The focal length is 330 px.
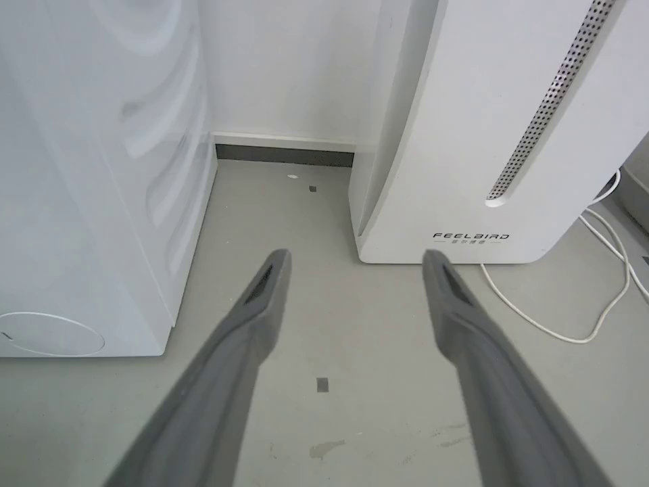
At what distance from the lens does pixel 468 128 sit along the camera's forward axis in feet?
1.309

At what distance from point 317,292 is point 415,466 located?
293 mm

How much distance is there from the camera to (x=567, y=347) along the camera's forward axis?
543mm

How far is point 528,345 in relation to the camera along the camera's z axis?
54.0 cm

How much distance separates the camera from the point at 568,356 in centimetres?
53.0

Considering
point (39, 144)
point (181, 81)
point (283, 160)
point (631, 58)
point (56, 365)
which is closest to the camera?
point (39, 144)

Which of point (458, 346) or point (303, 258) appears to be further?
point (303, 258)

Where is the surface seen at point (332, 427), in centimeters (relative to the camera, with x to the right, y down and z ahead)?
(1.1, 24.2, 44.0)

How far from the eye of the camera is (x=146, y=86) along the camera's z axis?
1.270 feet

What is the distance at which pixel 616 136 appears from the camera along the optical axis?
0.416m

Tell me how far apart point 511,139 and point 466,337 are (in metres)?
0.423

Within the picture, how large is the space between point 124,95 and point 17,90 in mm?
142

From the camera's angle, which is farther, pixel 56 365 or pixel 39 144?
pixel 56 365

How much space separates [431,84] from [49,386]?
0.603 meters

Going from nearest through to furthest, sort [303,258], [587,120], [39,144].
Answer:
[39,144], [587,120], [303,258]

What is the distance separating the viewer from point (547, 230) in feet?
1.840

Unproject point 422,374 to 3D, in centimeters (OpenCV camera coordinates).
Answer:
(14.9, 19.9, 49.7)

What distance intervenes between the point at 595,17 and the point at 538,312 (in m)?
0.473

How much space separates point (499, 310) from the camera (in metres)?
0.587

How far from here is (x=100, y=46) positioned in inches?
11.07

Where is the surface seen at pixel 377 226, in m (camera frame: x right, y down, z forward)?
(0.086, -0.029, 0.537)

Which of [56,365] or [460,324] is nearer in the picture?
[460,324]

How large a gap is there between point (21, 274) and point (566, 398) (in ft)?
2.309
